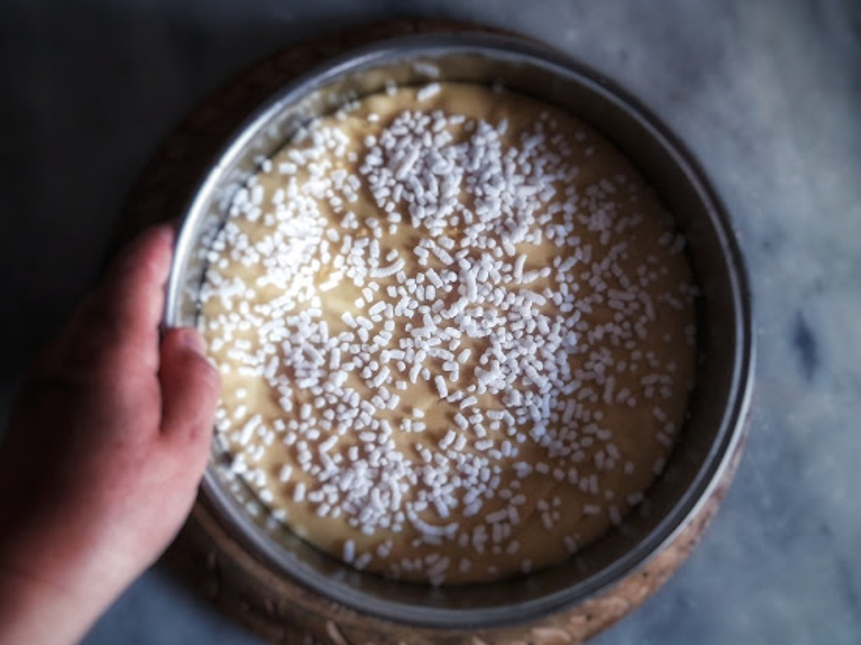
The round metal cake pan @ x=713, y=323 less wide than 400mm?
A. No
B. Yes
B
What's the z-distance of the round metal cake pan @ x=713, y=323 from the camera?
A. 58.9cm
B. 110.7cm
A
